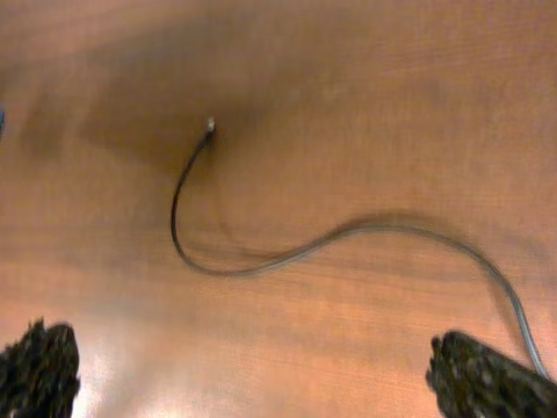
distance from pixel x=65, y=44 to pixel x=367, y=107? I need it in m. 0.442
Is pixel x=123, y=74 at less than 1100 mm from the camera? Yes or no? Yes.
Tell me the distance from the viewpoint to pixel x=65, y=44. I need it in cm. 51.3
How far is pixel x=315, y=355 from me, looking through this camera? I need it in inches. 12.3
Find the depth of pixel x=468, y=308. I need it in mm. 281
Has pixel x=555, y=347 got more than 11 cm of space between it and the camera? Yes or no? Yes.
